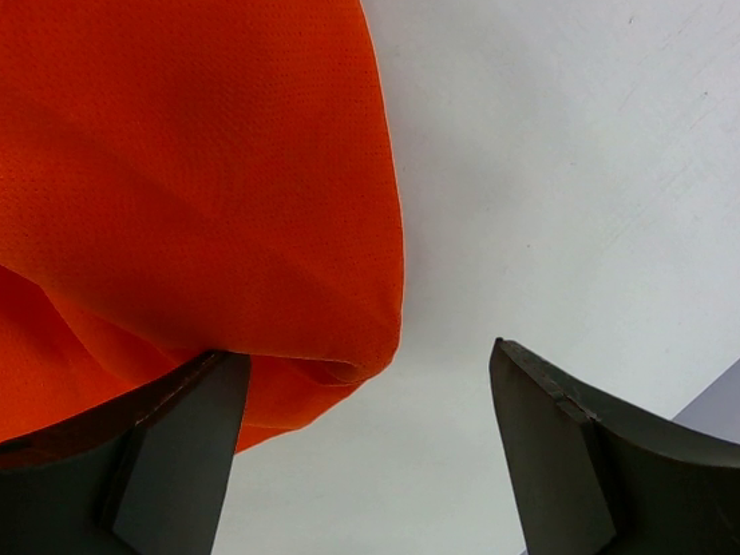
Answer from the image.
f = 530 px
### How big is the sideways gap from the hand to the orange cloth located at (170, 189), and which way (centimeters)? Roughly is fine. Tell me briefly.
It comes to 5 centimeters to the left.

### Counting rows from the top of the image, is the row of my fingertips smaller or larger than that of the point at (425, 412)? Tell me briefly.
The row number is smaller for the fingertips.

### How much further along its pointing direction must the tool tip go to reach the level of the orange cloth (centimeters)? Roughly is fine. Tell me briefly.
2 centimeters in the pointing direction.

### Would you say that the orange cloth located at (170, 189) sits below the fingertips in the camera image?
No.

